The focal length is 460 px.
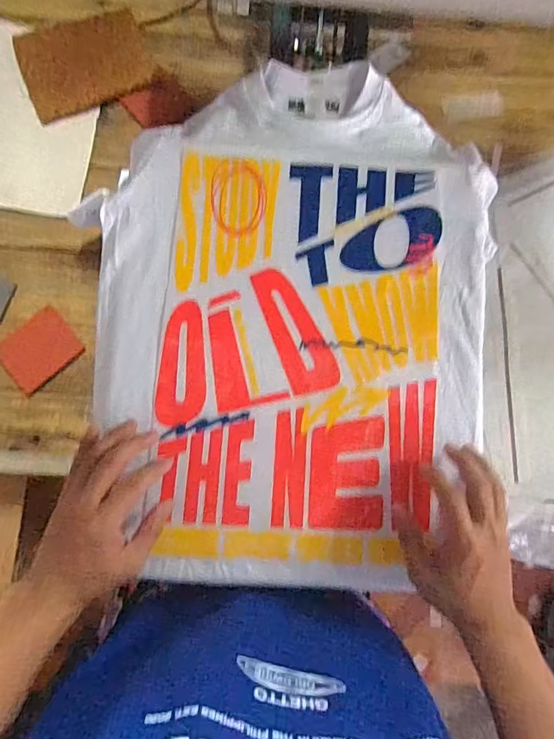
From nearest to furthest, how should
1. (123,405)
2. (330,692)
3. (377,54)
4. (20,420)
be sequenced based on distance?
(330,692) < (123,405) < (20,420) < (377,54)

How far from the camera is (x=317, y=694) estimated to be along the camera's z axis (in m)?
0.321

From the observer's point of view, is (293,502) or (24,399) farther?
(24,399)

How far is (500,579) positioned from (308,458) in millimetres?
199

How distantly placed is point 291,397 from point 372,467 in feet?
0.354

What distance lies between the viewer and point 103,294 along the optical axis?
47.9 cm

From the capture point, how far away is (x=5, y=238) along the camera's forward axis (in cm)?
60.8

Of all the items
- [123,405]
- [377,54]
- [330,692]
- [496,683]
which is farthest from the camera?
[377,54]

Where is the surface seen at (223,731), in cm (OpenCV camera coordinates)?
(-3.0, 20.4, 26.4)

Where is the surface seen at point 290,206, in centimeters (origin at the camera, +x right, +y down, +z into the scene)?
(1.5, -17.7, 49.0)

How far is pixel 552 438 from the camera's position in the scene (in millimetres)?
616

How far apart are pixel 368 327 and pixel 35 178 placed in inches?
19.03

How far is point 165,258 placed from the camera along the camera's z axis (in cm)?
48.0

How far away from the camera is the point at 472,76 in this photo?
2.226ft

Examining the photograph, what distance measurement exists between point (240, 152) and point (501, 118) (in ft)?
1.435

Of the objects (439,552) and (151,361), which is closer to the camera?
(439,552)

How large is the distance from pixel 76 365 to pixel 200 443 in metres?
0.244

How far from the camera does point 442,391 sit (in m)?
0.479

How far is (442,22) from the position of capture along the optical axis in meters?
0.674

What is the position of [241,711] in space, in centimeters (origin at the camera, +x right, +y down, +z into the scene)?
(-2.2, 21.1, 28.9)

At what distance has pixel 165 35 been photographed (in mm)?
640

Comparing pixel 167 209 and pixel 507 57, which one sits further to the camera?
pixel 507 57

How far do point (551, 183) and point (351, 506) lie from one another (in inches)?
21.03
